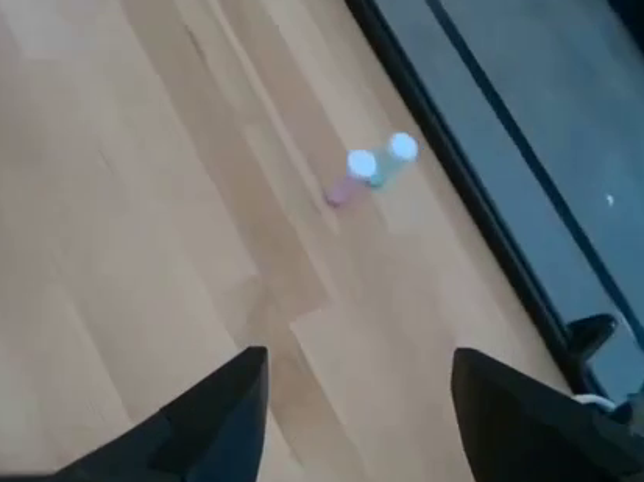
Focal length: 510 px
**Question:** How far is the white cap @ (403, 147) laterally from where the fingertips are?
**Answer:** 0.061 m right, approximately.

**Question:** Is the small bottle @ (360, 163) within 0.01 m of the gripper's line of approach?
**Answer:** no

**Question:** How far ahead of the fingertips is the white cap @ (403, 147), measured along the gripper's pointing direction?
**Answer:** Roughly 0.364 m ahead of the tips.

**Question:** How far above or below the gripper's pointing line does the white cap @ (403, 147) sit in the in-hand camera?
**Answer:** Estimate: 0.008 m up.

